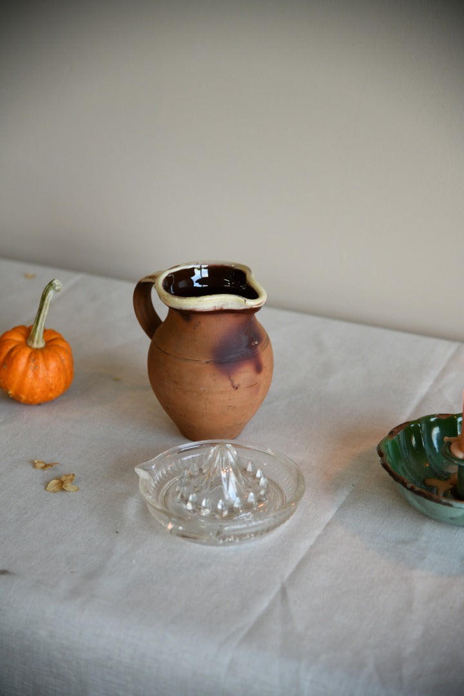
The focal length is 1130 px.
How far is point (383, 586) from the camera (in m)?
0.870
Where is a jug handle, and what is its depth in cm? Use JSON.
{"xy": [146, 305], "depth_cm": 105.3}
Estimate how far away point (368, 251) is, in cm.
131.2
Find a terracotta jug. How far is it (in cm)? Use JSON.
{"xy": [206, 346], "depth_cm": 97.5}
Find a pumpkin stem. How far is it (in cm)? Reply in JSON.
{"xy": [42, 315], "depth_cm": 108.3}
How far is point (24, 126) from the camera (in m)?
1.443
